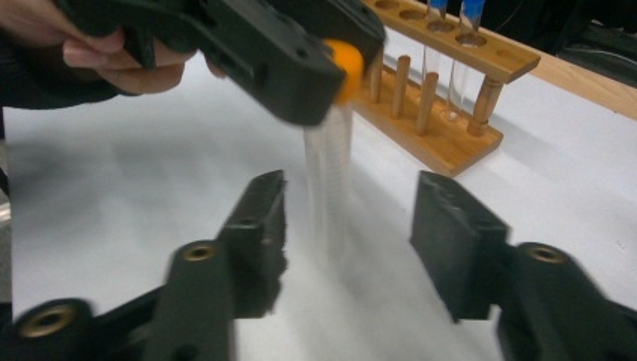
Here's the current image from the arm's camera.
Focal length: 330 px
Does the spot at 487,230 fall at a range of less than 0.2 m from the camera? Return JSON. Answer: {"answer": true}
Would you say the tube located at 328,176 or the spot at 194,154 is farther from the camera? Return JSON. Answer: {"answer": "spot at 194,154"}
Given the spot at 29,273 and the spot at 111,115, return the one closer to the camera. Return JSON. Answer: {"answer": "spot at 29,273"}
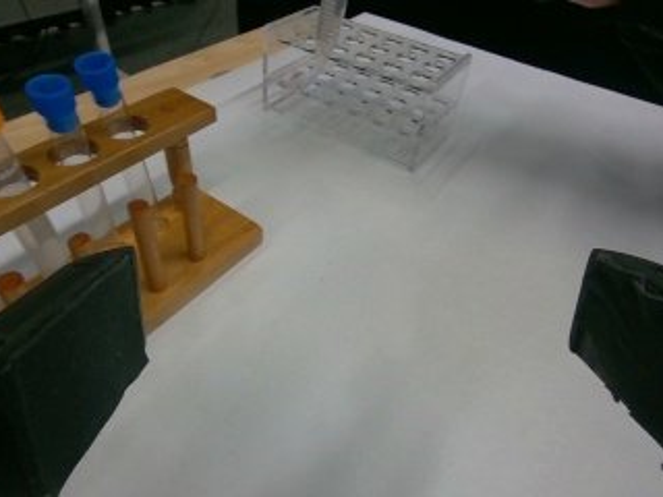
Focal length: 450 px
Does the spot at 274,324 fall at a range of less than 0.42 m from the camera? Return JSON. Answer: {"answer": true}
Would you say the spot at 610,135 or the spot at 228,417 is farther from the camera? Return JSON. Answer: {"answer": "spot at 610,135"}
Given the spot at 139,158 and the spot at 622,139, return the one closer to the camera. Return JSON. Answer: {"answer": "spot at 139,158"}
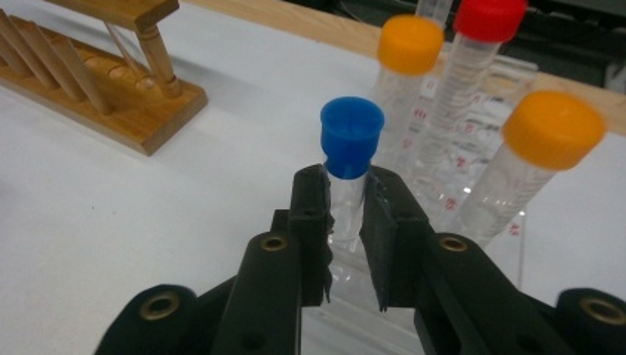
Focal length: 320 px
Does the blue-capped tube located at 352,135 fall at a range of less than 0.09 m from the camera? Return JSON. Answer: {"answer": true}
Would you say the spot at 306,31 or the spot at 543,196 is farther from the camera? Return JSON. Answer: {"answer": "spot at 306,31"}
Given the spot at 242,196 and the spot at 450,162, return the one closer to the camera. Return JSON. Answer: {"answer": "spot at 450,162"}
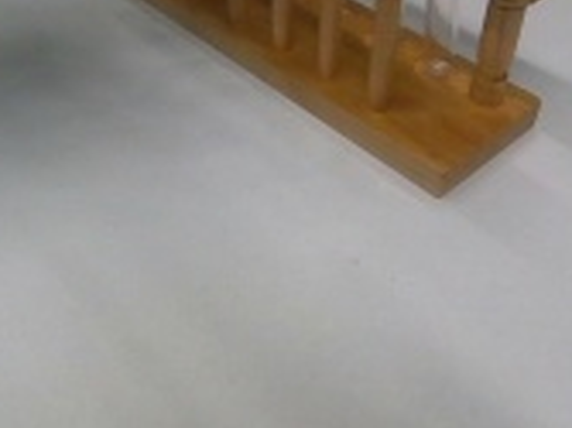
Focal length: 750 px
Does the spot at 529,416 fall at a range of less than 0.12 m from the camera? Return JSON. Answer: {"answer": false}
Given the spot at 488,214 and the spot at 104,73, return the one closer to the camera. Return JSON. Answer: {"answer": "spot at 488,214"}
